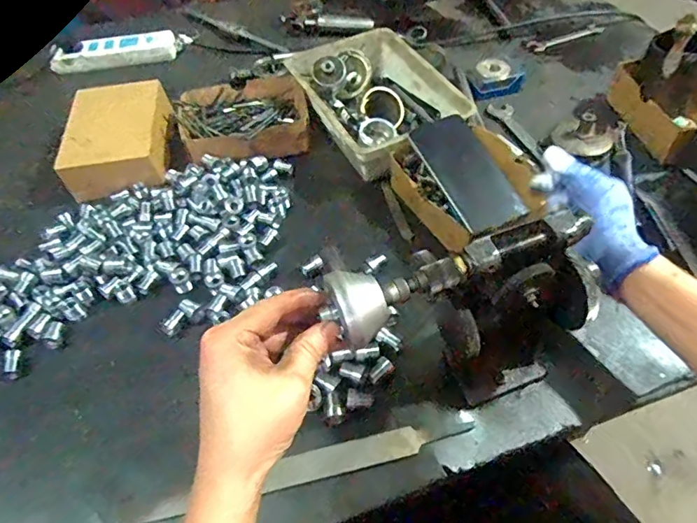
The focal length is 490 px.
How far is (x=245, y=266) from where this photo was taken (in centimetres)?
54.8

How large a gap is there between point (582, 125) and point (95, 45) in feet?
2.596

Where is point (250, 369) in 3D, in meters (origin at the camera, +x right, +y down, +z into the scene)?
(-0.055, 0.061, 0.276)

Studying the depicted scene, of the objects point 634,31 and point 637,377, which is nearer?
point 637,377

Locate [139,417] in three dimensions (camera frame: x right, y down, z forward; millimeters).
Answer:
(-192, 143, 452)

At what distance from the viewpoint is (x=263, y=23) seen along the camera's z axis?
2.991 feet

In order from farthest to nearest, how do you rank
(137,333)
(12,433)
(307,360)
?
1. (137,333)
2. (12,433)
3. (307,360)

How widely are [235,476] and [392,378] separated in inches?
8.75

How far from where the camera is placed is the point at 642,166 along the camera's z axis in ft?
2.120

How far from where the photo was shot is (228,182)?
2.036 ft

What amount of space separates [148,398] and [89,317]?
4.98 inches

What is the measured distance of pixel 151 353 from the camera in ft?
1.618

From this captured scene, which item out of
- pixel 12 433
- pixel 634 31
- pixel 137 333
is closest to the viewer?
pixel 12 433

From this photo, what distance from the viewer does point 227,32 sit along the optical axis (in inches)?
35.96

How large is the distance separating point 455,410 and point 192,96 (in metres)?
0.544

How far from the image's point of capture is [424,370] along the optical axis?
0.461 meters

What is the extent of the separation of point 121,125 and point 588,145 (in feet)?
2.009

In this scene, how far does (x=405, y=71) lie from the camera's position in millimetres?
734

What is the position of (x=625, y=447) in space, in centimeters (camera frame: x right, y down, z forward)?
(57.2, 38.4, 101.6)

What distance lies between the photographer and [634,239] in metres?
0.418

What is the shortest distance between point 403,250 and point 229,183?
0.235m

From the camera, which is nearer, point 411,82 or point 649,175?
point 649,175

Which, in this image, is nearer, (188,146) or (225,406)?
(225,406)
